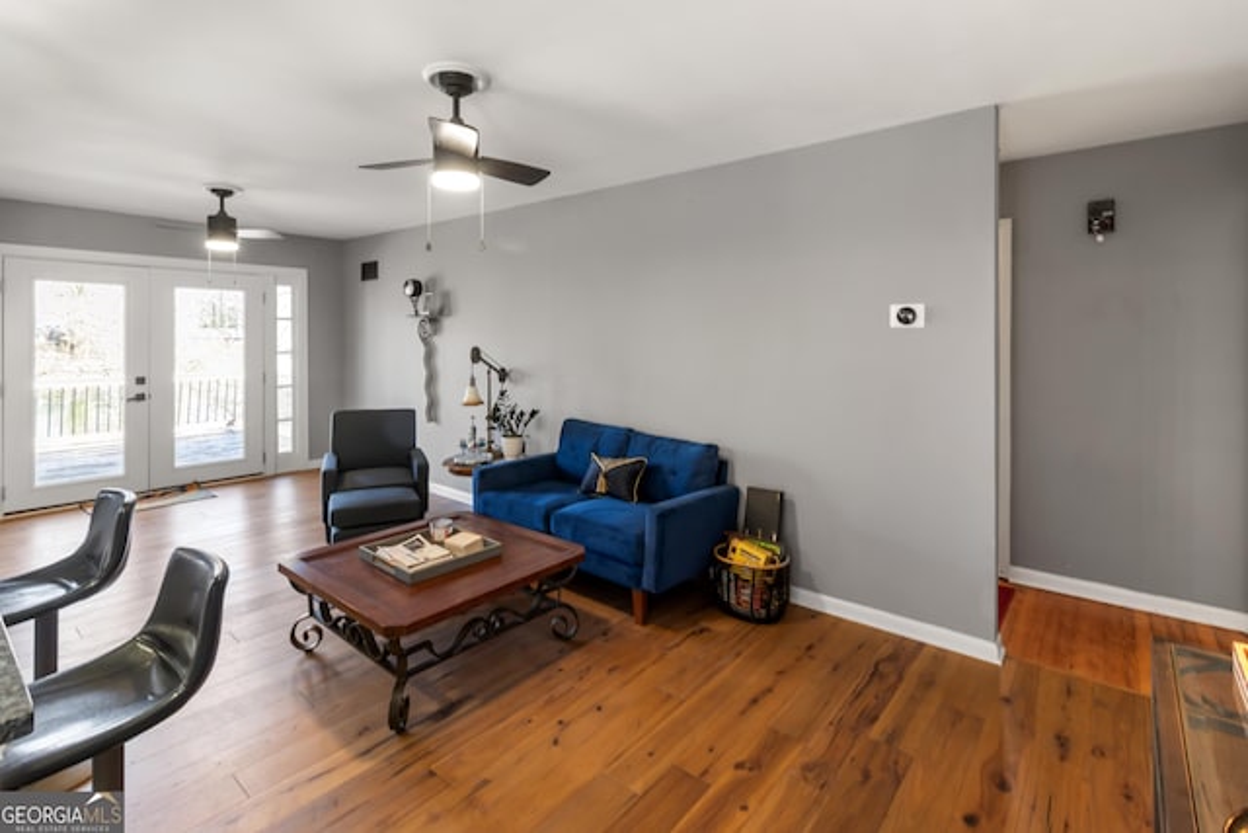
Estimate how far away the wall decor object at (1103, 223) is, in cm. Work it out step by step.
Opposite edges: (1101, 198), (1101, 242)
Actual size ≈ 23.1 cm
Apparent size = 242 - 198 = 44 px
Focal length ≈ 630 px
Depth = focal length · actual size / apparent size = 630 · 23.1 / 44 = 330.8 cm
